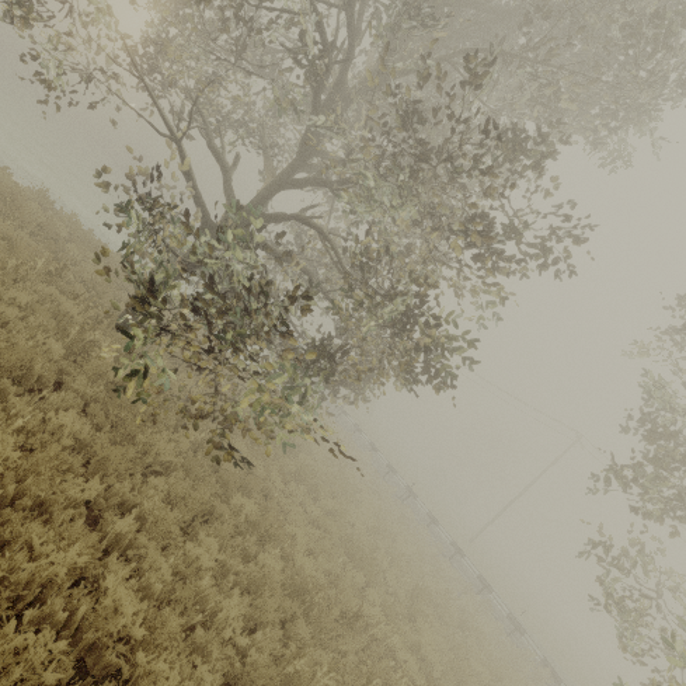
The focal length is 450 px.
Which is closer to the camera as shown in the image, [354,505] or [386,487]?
[354,505]

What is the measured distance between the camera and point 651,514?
31.4 feet

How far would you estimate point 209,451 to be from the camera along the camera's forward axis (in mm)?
6263

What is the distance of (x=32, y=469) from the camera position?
15.5ft

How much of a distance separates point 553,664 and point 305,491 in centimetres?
1916

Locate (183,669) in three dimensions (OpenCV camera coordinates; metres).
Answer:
(-1.59, 3.24, 4.28)

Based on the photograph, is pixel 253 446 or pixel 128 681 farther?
pixel 253 446

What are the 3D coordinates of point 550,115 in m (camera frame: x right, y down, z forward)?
(4.36, -4.77, 9.81)

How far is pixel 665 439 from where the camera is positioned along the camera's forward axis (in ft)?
32.3

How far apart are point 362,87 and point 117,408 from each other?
857 centimetres

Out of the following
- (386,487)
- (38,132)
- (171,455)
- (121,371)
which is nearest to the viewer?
(121,371)

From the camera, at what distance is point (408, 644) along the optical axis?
29.7 feet

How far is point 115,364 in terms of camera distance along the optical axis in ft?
29.1

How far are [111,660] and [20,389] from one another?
12.5 feet

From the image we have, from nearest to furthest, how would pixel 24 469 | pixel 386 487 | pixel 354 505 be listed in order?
pixel 24 469, pixel 354 505, pixel 386 487

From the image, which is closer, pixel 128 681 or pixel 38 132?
pixel 128 681

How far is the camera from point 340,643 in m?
6.76

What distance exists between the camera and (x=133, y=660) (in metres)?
4.16

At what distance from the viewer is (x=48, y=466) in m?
4.75

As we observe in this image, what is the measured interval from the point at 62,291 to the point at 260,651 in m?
8.55

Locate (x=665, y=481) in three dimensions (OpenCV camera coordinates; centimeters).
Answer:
(662, 288, 938)

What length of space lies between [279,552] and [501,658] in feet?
39.6
